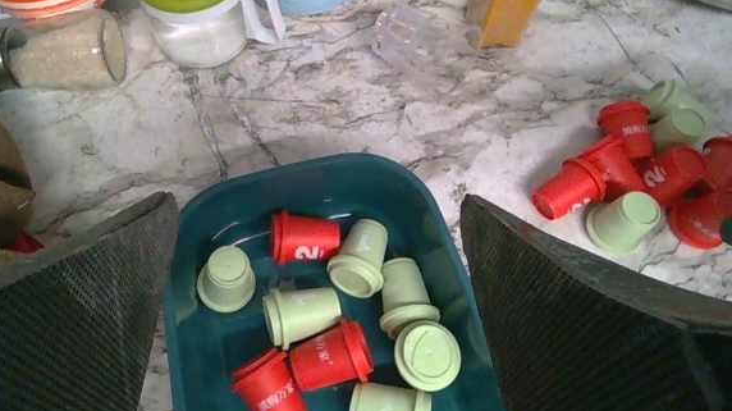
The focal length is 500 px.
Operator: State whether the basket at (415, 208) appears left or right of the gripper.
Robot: Right.
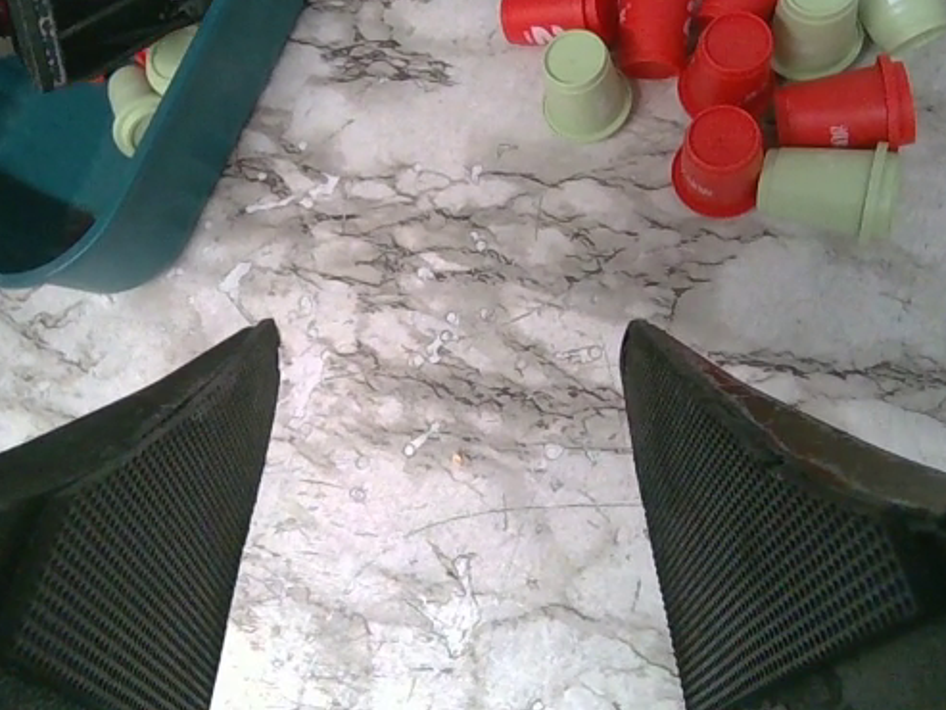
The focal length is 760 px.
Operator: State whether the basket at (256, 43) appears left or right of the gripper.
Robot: Left.
